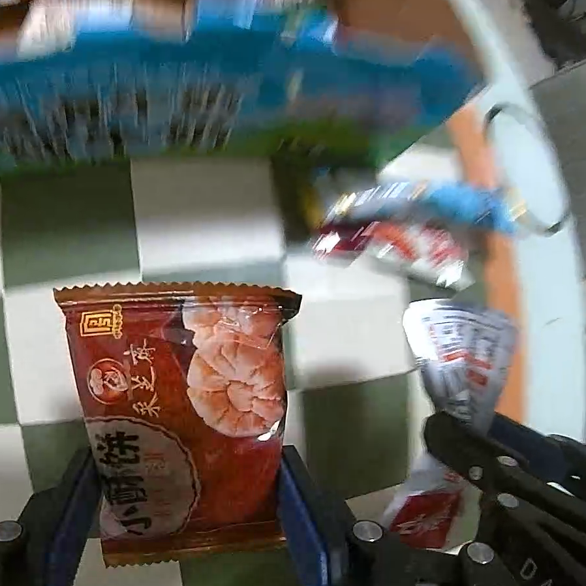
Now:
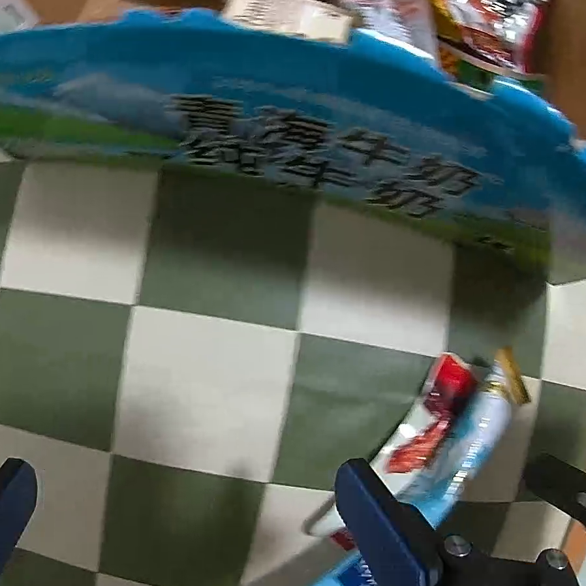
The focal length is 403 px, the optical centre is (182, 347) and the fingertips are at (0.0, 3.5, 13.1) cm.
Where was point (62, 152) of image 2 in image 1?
out of view
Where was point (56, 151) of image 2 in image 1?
out of view
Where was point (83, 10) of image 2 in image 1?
out of view
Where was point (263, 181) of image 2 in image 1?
[81, 161]
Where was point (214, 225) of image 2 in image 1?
[52, 210]
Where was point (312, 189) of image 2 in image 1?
[120, 154]
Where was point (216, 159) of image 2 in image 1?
[35, 156]
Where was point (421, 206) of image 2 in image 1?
[212, 136]
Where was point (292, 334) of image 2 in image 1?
[137, 278]
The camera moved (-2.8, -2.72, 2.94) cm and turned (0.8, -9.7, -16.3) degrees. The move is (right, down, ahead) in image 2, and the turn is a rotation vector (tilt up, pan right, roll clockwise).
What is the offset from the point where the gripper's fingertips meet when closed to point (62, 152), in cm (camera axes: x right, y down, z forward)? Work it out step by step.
Match in image 1: out of view, so can't triangulate
Depth by eye ≈ 18.0 cm
Right of the camera ≈ -6.0 cm
Down from the camera ≈ -9.9 cm
From the fingertips = (right, down, depth) − fingertips = (-6.0, -9.9, 18.0) − (0.0, 3.5, 13.1) = (-6.0, -13.4, 4.9) cm
Between the fingers? no
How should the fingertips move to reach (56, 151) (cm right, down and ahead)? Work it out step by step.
Match in image 1: out of view, so can't triangulate
Depth by eye ≈ 17.8 cm
Right of the camera ≈ -6.3 cm
Down from the camera ≈ -9.9 cm
From the fingertips = (right, down, depth) − fingertips = (-6.3, -9.9, 17.8) − (0.0, 3.5, 13.1) = (-6.3, -13.4, 4.7) cm
Between the fingers? no
